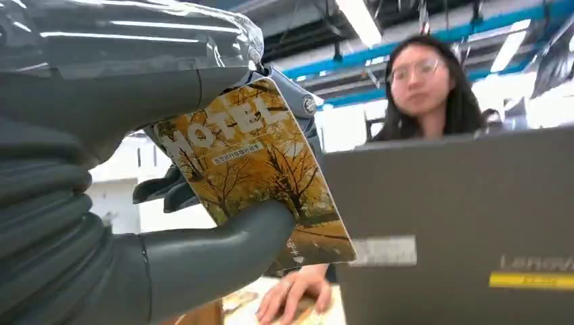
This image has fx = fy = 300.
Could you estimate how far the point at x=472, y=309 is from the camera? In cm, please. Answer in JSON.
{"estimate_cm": 28.7}

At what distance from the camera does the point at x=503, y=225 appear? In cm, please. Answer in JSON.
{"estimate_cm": 26.1}

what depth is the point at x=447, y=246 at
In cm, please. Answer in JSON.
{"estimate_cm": 27.7}

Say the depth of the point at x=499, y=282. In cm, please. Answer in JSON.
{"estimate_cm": 27.5}

